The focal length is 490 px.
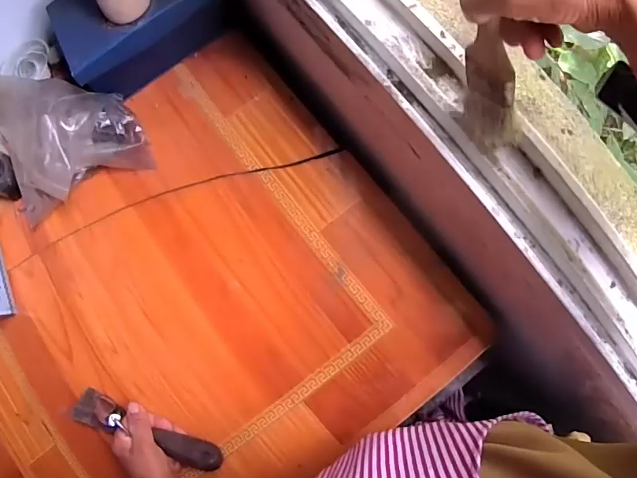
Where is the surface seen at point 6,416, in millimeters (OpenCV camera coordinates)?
(-415, 235, 509)

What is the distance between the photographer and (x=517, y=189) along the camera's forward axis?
360mm

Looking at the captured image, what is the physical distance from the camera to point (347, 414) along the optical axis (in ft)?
1.609

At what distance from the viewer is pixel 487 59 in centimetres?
30.4

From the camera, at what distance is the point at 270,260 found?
1.728ft

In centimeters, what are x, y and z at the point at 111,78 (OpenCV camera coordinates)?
(-24.7, -18.1, 51.0)

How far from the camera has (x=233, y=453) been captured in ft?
1.601

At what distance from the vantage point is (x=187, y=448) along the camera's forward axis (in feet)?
1.494

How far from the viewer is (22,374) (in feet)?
1.694

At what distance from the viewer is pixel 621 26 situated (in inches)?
8.14

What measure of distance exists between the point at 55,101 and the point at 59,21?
0.096 m

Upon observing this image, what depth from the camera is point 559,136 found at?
0.409m

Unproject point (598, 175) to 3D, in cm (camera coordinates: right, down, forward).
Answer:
(26.5, -5.8, 40.4)
